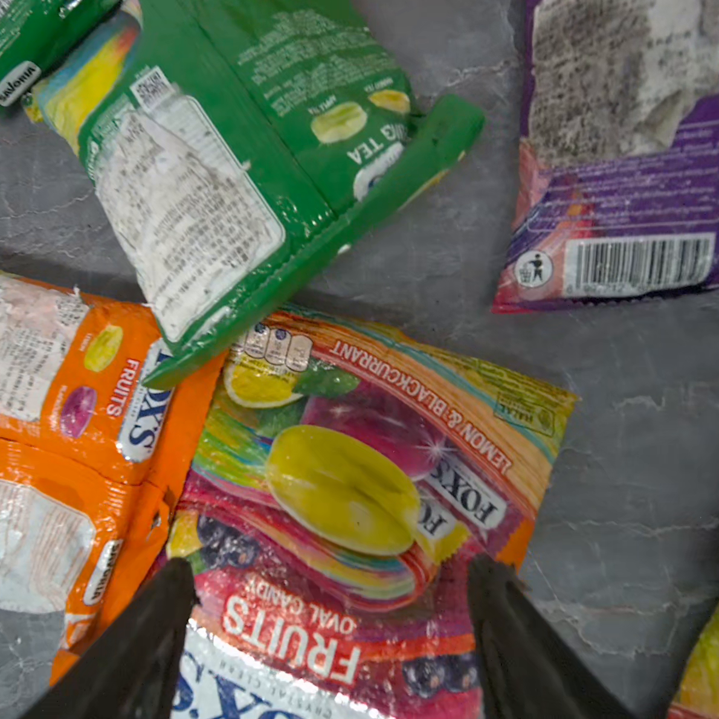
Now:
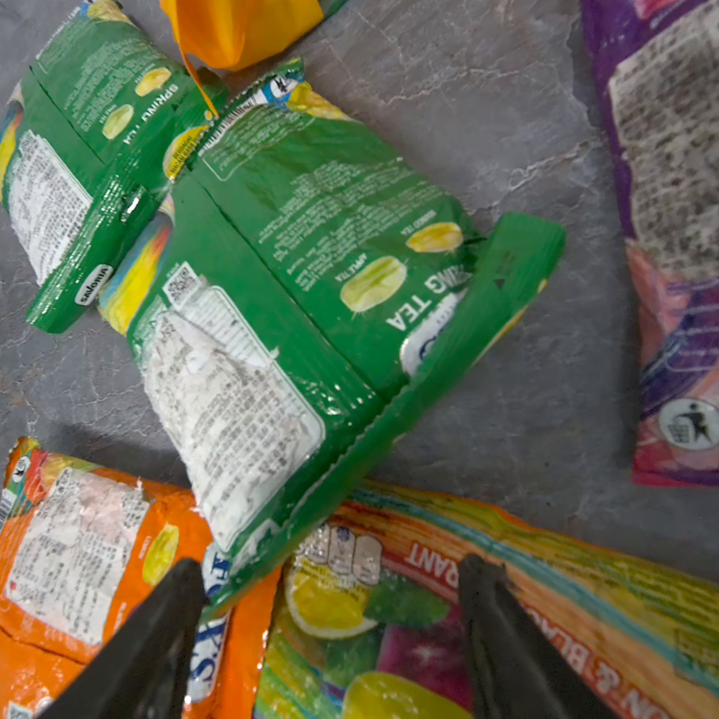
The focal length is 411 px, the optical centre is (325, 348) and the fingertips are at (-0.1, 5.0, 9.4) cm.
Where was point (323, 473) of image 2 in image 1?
[276, 270]
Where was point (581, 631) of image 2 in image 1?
[444, 393]
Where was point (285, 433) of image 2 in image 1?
[250, 234]
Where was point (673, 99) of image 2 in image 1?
[572, 33]
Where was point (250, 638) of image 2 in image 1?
[190, 413]
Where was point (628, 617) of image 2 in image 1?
[473, 385]
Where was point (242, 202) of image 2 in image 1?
[220, 21]
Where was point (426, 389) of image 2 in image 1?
[368, 214]
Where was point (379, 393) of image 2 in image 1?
[333, 211]
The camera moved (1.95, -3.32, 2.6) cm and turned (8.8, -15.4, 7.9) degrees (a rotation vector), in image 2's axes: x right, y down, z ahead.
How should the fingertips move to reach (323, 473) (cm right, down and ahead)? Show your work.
In image 1: (276, 270)
Lens distortion: small, but non-square pixels can throw off triangulation
Estimated depth ≈ 10.6 cm
Right of the camera ≈ -0.1 cm
Down from the camera ≈ 3.0 cm
Offset = (right, down, depth) − fingertips = (-0.1, 3.0, 10.6) − (-0.1, 5.0, 9.4) = (0.0, -2.0, 1.2) cm
Between the fingers? no
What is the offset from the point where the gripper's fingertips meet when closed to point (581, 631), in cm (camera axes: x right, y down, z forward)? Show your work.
In image 1: (444, 393)
Lens distortion: small
With the camera's turn undone = (444, 393) rotated by (-8.8, 15.4, -7.9) degrees = (594, 441)
Disparity in y = 441 − 631 = -190 px
Pixels from centre = 441 − 348 = 93 px
Depth = (focal length × move down − pixels from centre × move ahead) / disparity = (411 × (-3.32) − 93 × 2.6) / (-190) = (-1364.52 − 241.8) / (-190) = -1606.32 / (-190) = 8.5 cm
Right of the camera ≈ 5.2 cm
Down from the camera ≈ 5.6 cm
Offset = (right, down, depth) − fingertips = (5.2, 5.6, 8.5) − (-0.1, 5.0, 9.4) = (5.3, 0.6, -0.9) cm
Between the fingers? no
